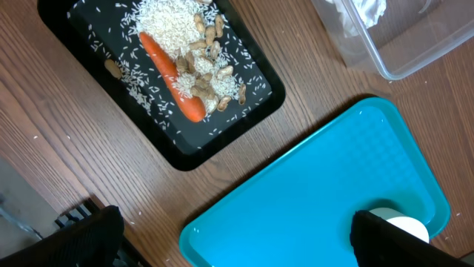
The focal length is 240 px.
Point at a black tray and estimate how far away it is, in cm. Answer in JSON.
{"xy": [187, 147], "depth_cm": 36.6}
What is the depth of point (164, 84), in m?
0.336
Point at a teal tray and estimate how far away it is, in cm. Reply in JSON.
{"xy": [356, 169], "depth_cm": 39.9}
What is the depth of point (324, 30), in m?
0.338
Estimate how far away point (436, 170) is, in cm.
41.6
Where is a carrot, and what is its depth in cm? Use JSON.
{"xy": [191, 104], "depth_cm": 32.3}
